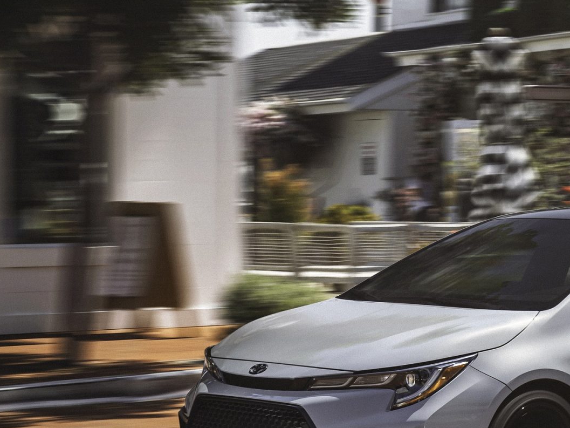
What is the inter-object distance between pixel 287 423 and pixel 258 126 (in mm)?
21068

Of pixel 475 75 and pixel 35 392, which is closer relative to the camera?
pixel 35 392

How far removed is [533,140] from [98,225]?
450 inches

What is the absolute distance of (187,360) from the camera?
1244cm

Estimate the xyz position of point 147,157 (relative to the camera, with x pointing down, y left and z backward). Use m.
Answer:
(-0.54, 1.32, -14.90)

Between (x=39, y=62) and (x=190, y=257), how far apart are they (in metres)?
3.82

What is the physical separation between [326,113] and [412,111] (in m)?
2.24

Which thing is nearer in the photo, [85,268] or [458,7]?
[85,268]

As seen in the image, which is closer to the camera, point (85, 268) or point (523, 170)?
point (85, 268)

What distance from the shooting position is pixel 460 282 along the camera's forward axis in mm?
7593

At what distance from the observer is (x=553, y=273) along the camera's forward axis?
7.31m

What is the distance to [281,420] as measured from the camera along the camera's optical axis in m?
6.62

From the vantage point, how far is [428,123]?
2558 cm

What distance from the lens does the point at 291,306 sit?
13.5m

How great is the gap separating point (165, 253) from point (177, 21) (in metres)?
3.34

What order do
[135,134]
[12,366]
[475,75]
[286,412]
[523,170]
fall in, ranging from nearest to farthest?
[286,412], [12,366], [135,134], [523,170], [475,75]

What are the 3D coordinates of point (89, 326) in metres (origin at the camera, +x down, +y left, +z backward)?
(0.91, 1.58, -12.51)

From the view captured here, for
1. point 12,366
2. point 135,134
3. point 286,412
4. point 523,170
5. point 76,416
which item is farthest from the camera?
point 523,170

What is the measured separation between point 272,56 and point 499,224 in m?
26.9

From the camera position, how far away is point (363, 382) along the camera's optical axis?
6.48 m

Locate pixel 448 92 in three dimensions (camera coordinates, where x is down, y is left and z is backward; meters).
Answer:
(-2.04, -2.74, -25.29)

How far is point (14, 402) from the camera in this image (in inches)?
427

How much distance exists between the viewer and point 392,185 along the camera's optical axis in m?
26.6
